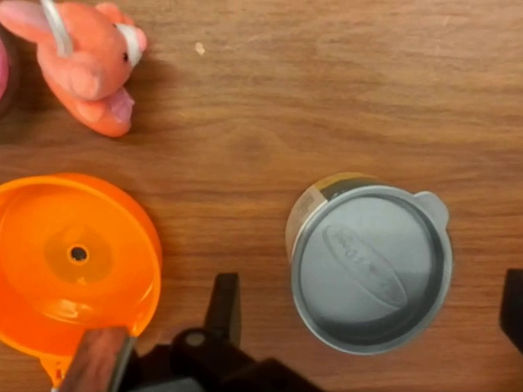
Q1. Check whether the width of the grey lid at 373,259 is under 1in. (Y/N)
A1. N.

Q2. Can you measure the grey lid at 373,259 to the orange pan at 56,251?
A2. approx 0.16m

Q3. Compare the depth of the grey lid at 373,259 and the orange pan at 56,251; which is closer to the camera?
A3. The grey lid, by the look of it.

